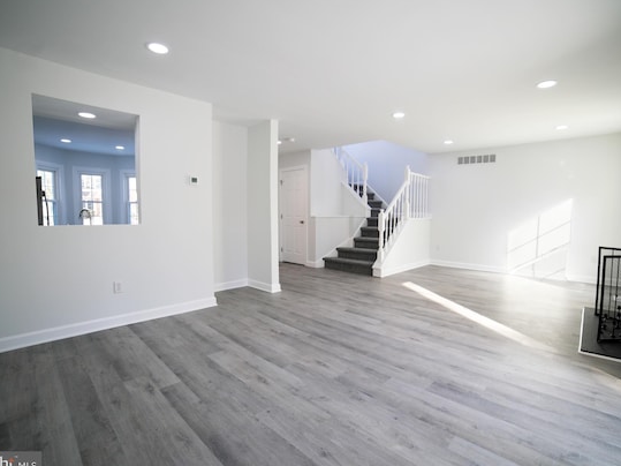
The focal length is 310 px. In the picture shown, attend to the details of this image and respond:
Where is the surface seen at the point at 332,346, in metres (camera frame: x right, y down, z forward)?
(0.21, 1.05, 2.90)

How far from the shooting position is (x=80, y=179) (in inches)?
285

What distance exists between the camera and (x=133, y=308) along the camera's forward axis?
3.64 meters

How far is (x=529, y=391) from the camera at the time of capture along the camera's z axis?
82.5 inches

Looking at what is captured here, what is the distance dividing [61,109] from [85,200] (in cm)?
460

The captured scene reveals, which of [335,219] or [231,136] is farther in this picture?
[335,219]

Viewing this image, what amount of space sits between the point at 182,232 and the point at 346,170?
15.9 feet

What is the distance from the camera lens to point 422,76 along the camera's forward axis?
3.01 metres

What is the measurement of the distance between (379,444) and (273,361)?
1190 mm

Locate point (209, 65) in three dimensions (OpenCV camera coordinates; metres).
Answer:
(-0.93, -1.55, 2.97)

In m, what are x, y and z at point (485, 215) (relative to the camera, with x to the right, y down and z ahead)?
(3.74, -0.38, 6.43)

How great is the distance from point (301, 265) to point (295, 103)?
407cm

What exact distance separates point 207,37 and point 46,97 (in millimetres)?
1779

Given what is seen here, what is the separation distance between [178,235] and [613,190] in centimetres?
689

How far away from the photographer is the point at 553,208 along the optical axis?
5.59 meters

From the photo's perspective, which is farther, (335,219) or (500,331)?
(335,219)

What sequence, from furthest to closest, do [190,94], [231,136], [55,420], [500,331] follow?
1. [231,136]
2. [190,94]
3. [500,331]
4. [55,420]

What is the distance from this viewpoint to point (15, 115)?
2925 mm

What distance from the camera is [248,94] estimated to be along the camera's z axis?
3638 mm

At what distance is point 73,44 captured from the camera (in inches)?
106

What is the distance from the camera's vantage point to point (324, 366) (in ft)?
8.33

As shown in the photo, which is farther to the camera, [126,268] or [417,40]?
[126,268]

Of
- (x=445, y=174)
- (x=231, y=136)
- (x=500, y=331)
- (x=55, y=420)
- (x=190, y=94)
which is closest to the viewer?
(x=55, y=420)
